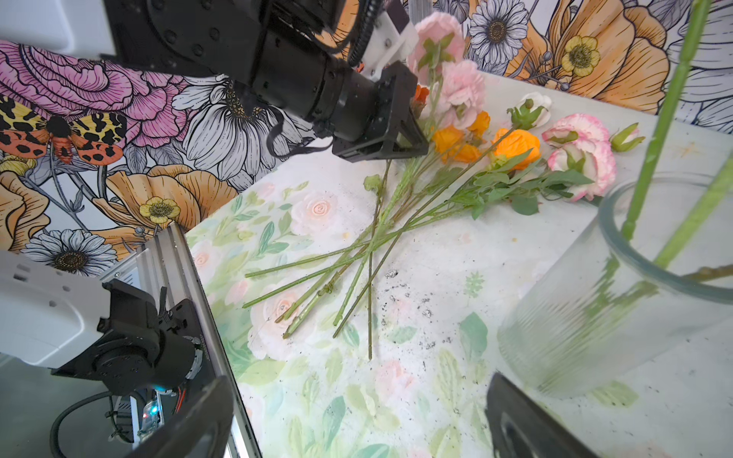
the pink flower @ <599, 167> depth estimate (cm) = 30.8
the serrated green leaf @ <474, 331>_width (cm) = 3.1
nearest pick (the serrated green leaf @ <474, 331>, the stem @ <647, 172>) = stem
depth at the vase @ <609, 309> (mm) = 142
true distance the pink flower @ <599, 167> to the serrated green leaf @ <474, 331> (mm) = 239
